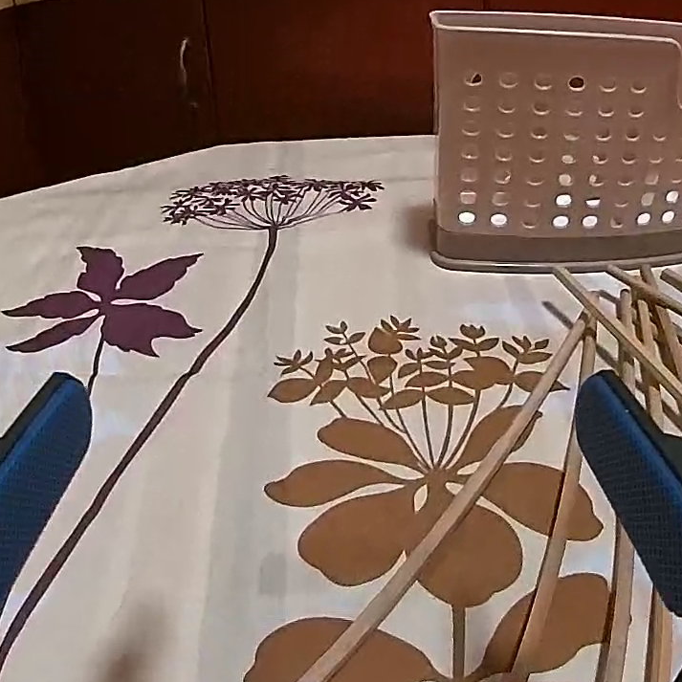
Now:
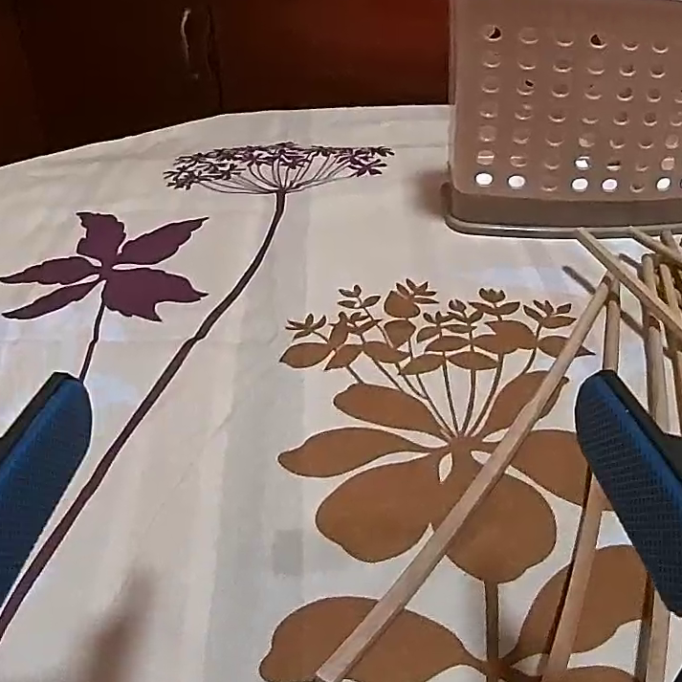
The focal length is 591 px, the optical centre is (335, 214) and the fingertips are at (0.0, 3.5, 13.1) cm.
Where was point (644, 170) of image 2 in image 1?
[624, 207]
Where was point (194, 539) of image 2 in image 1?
[188, 563]
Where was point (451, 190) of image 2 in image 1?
[435, 227]
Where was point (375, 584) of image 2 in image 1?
[351, 605]
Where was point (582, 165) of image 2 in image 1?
[562, 203]
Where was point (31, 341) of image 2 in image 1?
[34, 374]
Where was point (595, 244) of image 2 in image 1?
[572, 281]
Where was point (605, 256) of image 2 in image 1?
[581, 294]
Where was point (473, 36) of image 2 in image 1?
[454, 82]
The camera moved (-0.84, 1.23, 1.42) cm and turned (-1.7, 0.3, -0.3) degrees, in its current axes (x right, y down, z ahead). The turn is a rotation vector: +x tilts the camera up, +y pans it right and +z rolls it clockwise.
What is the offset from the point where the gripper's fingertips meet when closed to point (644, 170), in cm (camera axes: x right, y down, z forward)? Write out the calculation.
Match in image 1: (624, 207)
Lens distortion: too large to triangulate
Depth by eye: about 30.8 cm
Right of the camera: about 17.9 cm
Down from the camera: about -2.5 cm
Offset = (right, down, depth) - fingertips = (17.9, -2.5, 30.8) - (0.0, 3.5, 13.1) = (17.9, -6.0, 17.7) cm
Would closing now pinch that exact spot? no
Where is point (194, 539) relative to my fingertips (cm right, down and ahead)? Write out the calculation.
Match in image 1: (188, 563)
Lens distortion: too large to triangulate
Depth by eye: about 17.5 cm
Right of the camera: about -4.8 cm
Down from the camera: about 11.0 cm
Offset = (right, down, depth) - fingertips = (-4.8, 11.0, 17.5) - (0.0, 3.5, 13.1) = (-4.8, 7.5, 4.4) cm
Would closing now pinch that exact spot? no
